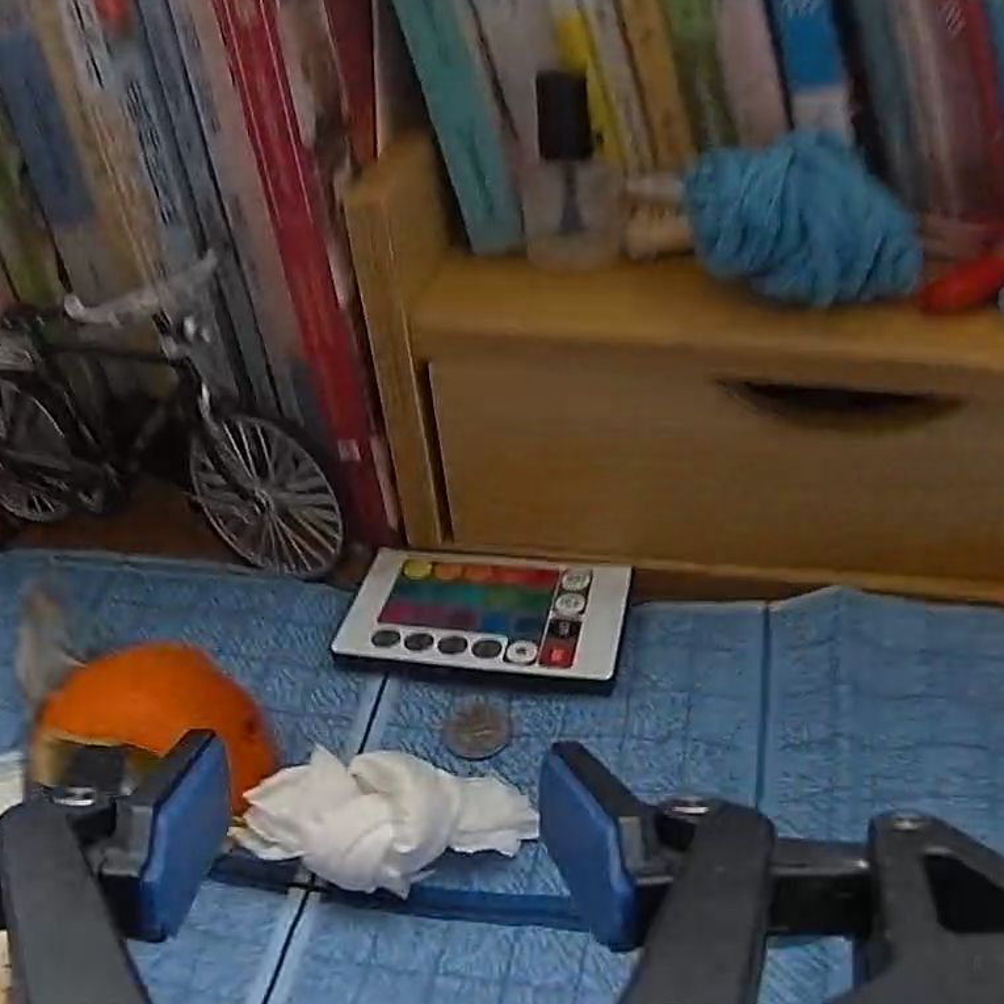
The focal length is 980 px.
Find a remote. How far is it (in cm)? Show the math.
Position in the image: (487, 621)
Opposite edges: (352, 602), (622, 626)
Apparent span = √((622 - 352)² + (626 - 602)²) = 271 px
Actual span ≈ 8.5 cm
Distance = focal length · actual span / apparent span = 980 · 8.5 / 271 = 30.7 cm
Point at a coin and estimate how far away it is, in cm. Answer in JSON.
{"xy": [477, 730], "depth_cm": 27.2}
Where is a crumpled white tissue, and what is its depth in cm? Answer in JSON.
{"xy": [389, 819], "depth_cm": 22.9}
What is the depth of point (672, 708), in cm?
26.3
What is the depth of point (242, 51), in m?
0.23
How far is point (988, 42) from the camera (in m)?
0.23
